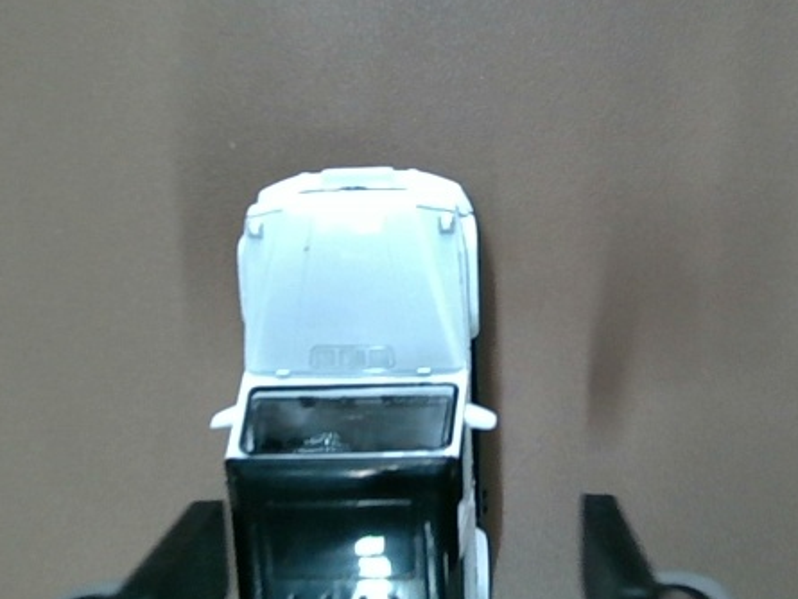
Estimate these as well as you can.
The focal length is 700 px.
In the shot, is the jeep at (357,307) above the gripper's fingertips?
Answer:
Yes
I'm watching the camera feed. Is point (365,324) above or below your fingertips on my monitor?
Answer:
Above
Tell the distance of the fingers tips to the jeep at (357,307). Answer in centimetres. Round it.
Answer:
Approximately 6 cm
